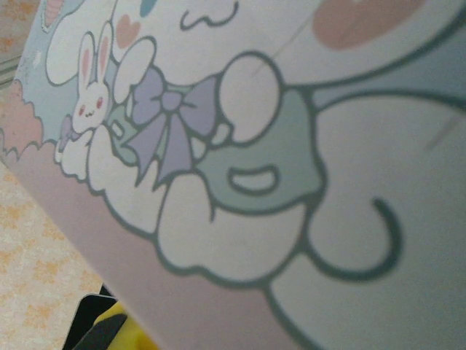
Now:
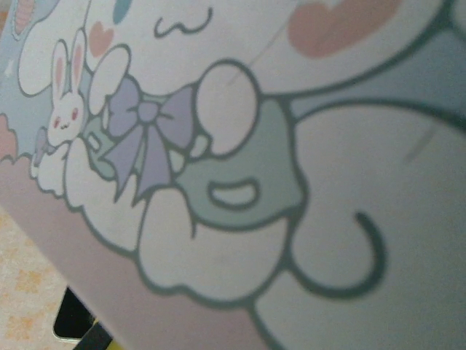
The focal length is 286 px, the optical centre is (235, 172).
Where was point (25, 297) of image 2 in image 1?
[43, 287]
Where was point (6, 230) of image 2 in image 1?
[24, 221]
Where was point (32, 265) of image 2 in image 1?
[49, 255]
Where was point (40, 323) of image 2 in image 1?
[56, 313]
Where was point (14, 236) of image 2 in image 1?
[31, 227]
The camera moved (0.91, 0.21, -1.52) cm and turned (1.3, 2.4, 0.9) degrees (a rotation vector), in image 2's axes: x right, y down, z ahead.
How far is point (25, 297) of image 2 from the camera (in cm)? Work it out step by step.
In image 1: (43, 287)
Lens distortion: small
Without the rotation = (43, 287) rotated by (-1.3, -2.4, -0.9) degrees = (25, 301)
Disparity in y = 301 − 297 = 4 px, too small to triangulate
Depth by eye ≈ 59.2 cm
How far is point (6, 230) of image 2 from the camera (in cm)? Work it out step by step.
In image 1: (24, 221)
Lens distortion: small
Without the rotation = (24, 221) rotated by (-1.3, -2.4, -0.9) degrees = (5, 233)
Disparity in y = 233 − 230 = 3 px, too small to triangulate
Depth by eye ≈ 59.5 cm
